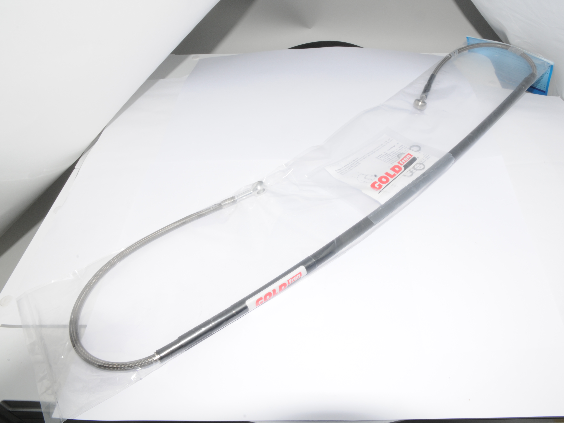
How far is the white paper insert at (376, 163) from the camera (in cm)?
52.2
